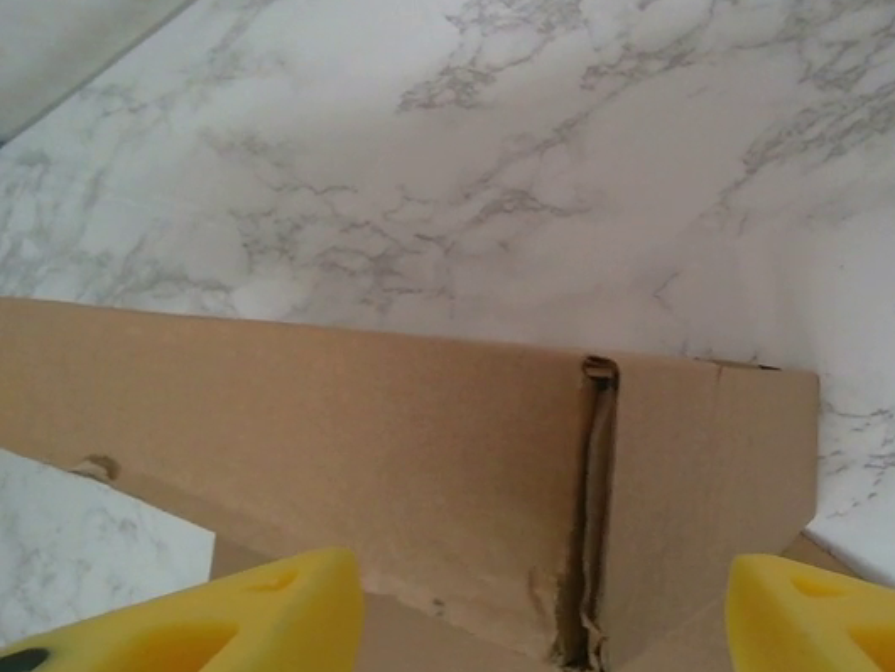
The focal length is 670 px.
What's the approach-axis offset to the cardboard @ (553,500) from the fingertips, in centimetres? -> about 1.4cm
